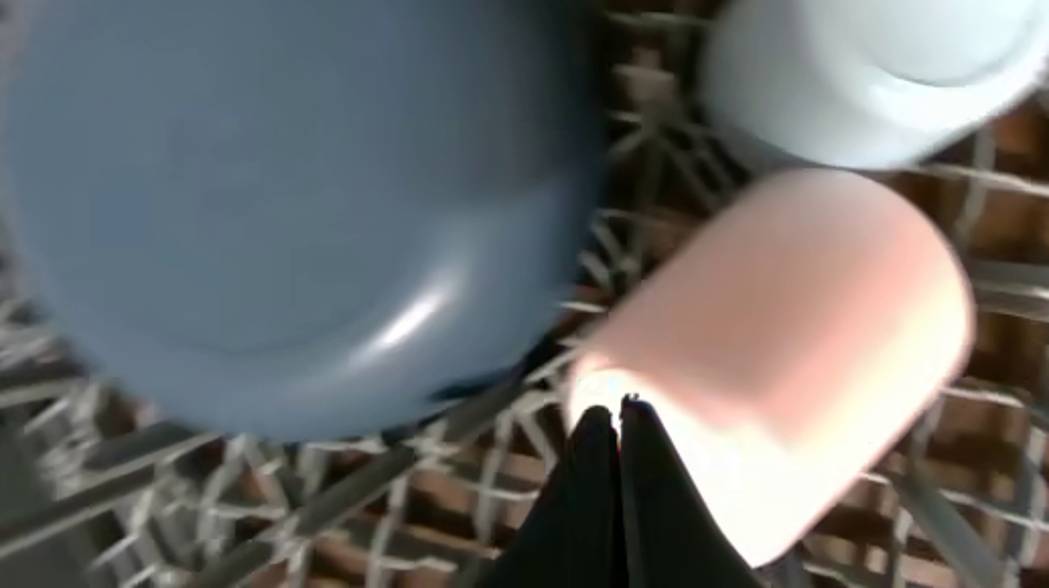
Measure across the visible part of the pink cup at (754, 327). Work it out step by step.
Real size ≈ 6.7 cm
Edges: (679, 254), (884, 454)
Size in pixels = sqrt((884 - 679)^2 + (454 - 254)^2) = 286 px
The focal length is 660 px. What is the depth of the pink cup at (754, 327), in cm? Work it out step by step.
Distance from the camera = focal length * real size / size in pixels = 660 * 6.7 / 286 = 15.5 cm
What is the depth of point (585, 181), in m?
0.211
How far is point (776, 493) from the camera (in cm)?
13.3
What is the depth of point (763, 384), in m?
0.139
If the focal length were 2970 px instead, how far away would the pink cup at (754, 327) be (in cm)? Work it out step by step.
Distance from the camera = focal length * real size / size in pixels = 2970 * 6.7 / 286 = 69.6 cm
